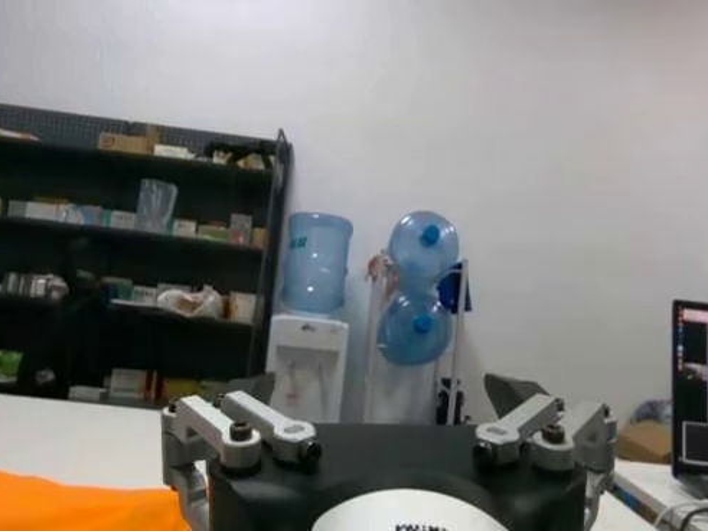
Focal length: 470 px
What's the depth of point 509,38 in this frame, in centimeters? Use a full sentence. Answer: The camera is separated from point 509,38 by 226.5 centimeters.
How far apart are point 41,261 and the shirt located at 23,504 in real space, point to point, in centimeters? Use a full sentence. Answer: Point 41,261 and the shirt located at 23,504 sit about 204.9 centimeters from each other.
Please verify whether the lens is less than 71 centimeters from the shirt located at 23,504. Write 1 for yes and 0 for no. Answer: 1
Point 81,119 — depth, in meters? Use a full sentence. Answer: The z-distance from the camera to point 81,119 is 2.145 meters.
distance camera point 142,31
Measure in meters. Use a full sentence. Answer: The range from the camera to point 142,31 is 2.183 meters.
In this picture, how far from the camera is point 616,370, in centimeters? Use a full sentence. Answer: The camera is separated from point 616,370 by 224.2 centimeters.
